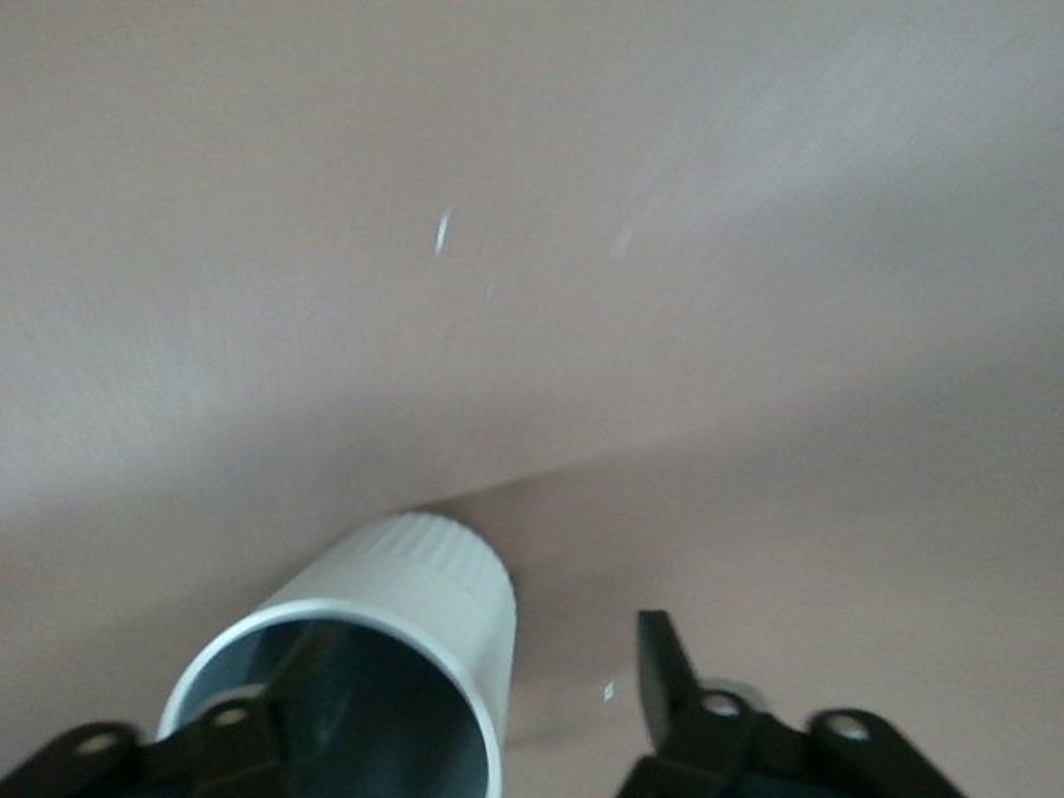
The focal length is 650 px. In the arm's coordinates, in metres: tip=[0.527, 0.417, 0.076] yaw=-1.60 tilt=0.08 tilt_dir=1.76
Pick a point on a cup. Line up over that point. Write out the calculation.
Cup: pixel (429, 614)
Going straight down, the gripper lands at: (493, 635)
Gap right in the picture ≈ -0.016 m
Gap up in the picture ≈ 0.007 m
Picture right, in the arm's axes = (cos(yaw), sin(yaw)) = (cos(-1.60), sin(-1.60)) = (-0.029, -1.000)
Picture up, in the arm's axes = (-sin(yaw), cos(yaw)) = (1.000, -0.029)
Move = gap right × picture right + gap up × picture up = -0.016 × (-0.029, -1.000) + 0.007 × (1.000, -0.029) = (0.007, 0.016) m
New position = tip + move = (0.527, 0.417) + (0.007, 0.016) = (0.534, 0.433) m
Distance to move = √(0.007² + 0.016²) = 0.017 m
Lined up before the move (within 0.02 m)? 0.017 < 0.02, so yes
